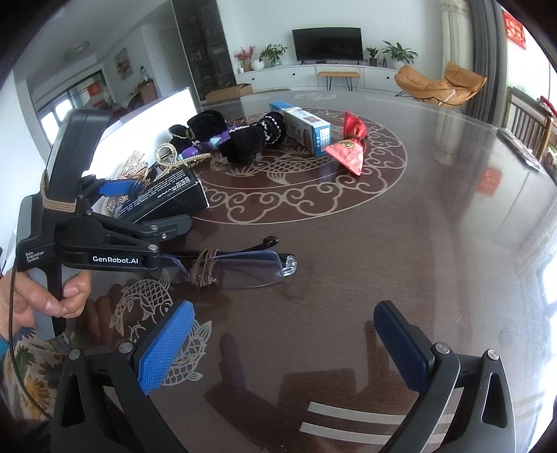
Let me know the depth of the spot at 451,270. 0.11 m or so.
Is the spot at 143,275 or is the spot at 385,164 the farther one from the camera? The spot at 385,164 is farther.
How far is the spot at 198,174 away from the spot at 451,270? Around 0.28 m.
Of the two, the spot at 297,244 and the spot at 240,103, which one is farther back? It would be the spot at 240,103.
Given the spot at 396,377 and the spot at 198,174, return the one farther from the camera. Probably the spot at 198,174.
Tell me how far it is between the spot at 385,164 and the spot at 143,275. About 0.26 m.
